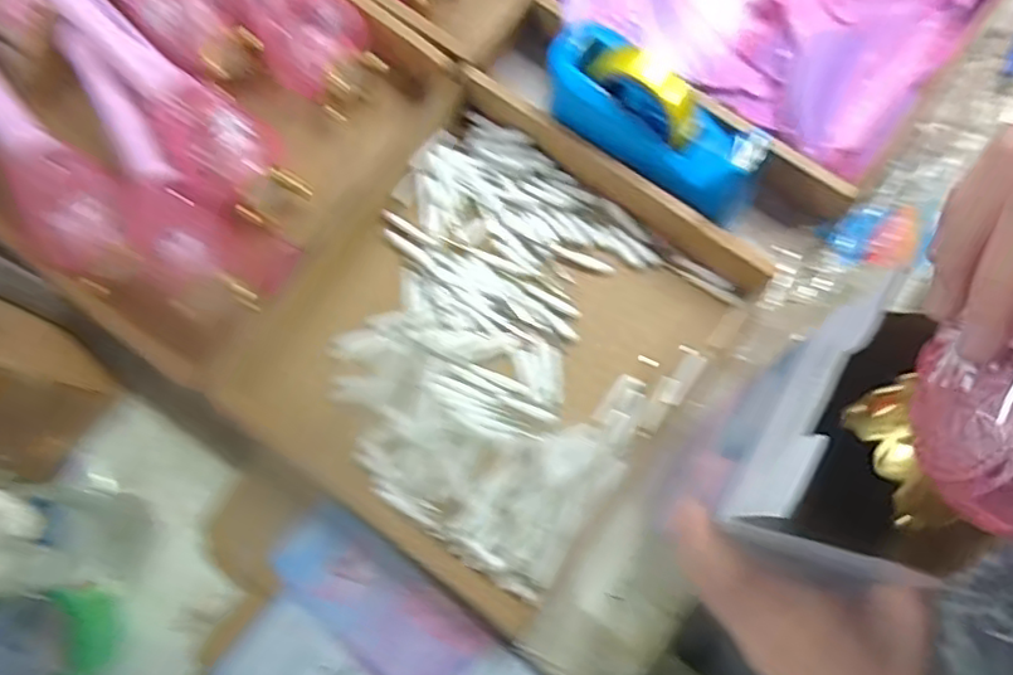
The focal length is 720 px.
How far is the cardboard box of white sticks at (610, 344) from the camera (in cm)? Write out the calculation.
Endpoints: (604, 155), (356, 515)
Actual size ≈ 38.7 cm
Size in the image = √((604 − 356)² + (515 − 155)²) = 437 px
Depth = focal length × actual size / size in the image = 720 × 38.7 / 437 = 63.8 cm
